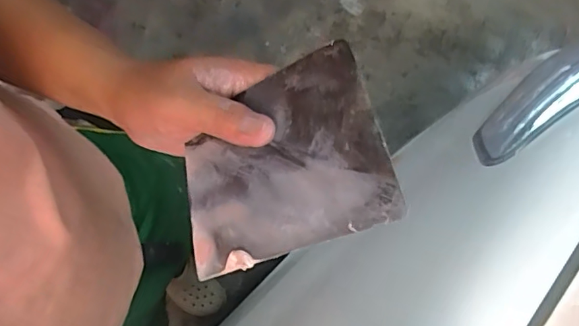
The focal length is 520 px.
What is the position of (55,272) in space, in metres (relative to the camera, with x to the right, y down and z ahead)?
(-0.162, 0.076, 0.356)

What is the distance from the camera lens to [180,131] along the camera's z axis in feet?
0.953

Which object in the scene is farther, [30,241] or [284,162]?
[30,241]

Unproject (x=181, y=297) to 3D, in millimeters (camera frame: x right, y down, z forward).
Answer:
(-289, 360, 1375)

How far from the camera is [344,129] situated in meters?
0.256

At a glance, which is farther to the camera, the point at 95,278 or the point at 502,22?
the point at 502,22

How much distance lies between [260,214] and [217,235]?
0.114 feet

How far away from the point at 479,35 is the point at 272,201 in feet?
4.719

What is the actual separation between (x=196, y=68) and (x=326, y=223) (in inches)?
4.58

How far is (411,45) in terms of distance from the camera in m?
1.568

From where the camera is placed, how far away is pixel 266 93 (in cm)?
29.0

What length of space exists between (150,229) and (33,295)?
29.8 centimetres

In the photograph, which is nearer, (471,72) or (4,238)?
(4,238)

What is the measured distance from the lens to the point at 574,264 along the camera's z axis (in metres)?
0.398

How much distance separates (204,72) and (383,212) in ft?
0.431

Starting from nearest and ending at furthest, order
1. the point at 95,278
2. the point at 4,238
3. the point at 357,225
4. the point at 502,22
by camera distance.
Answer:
the point at 357,225, the point at 4,238, the point at 95,278, the point at 502,22

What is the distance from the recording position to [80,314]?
38.1 cm

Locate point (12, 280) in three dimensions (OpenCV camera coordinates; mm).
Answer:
(-175, 74, 325)

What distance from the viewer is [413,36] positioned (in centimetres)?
156.1

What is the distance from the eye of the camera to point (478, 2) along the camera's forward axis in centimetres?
154.4

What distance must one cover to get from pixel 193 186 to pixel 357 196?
4.63 inches

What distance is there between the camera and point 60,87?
1.147ft

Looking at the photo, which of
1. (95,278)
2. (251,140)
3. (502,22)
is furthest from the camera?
(502,22)
